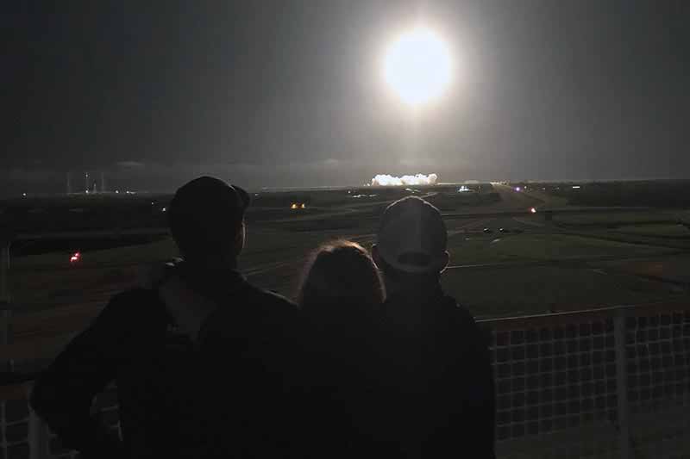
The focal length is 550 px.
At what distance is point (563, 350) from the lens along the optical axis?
3.46m

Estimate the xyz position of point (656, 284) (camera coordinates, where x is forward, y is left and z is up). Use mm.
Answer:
(14992, -8505, -1506)

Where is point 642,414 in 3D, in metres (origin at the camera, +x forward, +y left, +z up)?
(3.66, -1.98, -1.23)

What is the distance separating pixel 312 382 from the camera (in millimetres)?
1481

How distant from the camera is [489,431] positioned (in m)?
1.73

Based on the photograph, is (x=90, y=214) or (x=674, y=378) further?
(x=90, y=214)

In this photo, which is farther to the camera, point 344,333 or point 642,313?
point 642,313

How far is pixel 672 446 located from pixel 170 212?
3.85 meters

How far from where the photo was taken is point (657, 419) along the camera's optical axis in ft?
12.2

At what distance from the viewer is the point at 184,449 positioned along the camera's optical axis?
1411 mm

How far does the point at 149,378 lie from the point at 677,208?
186 ft

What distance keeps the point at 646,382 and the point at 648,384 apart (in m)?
0.02

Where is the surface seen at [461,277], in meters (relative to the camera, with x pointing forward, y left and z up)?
(17.03, -3.59, -1.50)

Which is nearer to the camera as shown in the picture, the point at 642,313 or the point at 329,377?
the point at 329,377

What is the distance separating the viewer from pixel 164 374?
1.39 m

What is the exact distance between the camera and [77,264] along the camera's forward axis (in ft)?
73.5

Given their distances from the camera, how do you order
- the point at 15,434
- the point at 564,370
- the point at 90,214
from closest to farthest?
the point at 15,434 < the point at 564,370 < the point at 90,214

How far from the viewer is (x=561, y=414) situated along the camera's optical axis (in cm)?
351

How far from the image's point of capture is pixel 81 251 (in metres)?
27.4

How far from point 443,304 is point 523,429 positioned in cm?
210

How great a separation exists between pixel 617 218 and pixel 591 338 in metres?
44.9

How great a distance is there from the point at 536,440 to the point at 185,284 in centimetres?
285

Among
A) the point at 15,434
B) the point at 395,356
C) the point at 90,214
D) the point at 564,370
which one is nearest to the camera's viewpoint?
the point at 395,356
